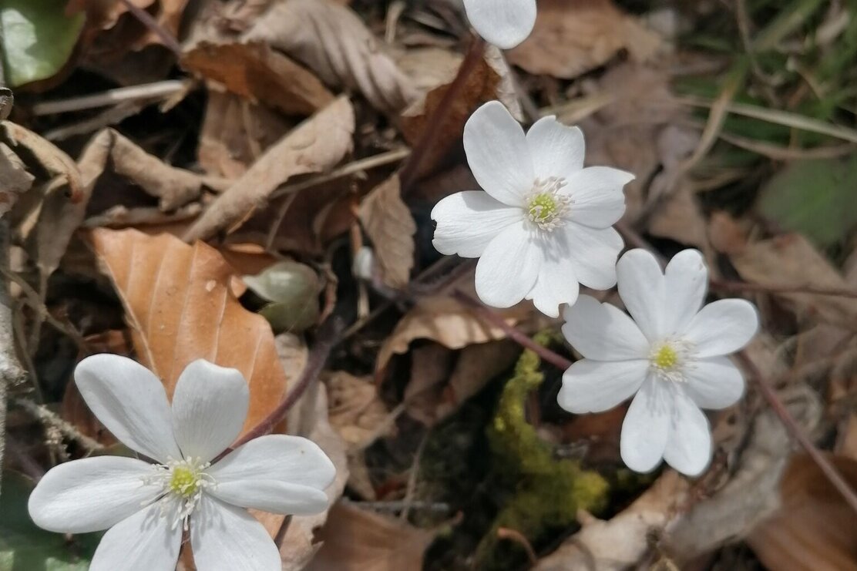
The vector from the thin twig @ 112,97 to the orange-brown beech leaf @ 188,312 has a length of 0.034 m.
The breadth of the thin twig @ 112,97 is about 0.002 m.
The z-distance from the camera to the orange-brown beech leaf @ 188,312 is 0.131 m.
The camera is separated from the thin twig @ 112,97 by 0.143 m.
